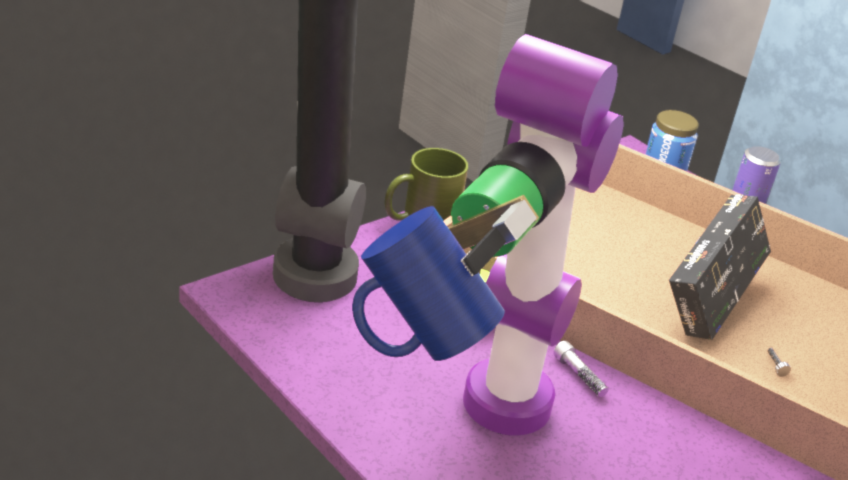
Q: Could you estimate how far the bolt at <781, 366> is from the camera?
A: approx. 1.44 m
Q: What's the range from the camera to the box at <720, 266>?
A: approx. 1.47 m
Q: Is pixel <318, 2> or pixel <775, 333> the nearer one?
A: pixel <318, 2>
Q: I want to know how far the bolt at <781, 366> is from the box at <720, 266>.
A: approx. 0.15 m
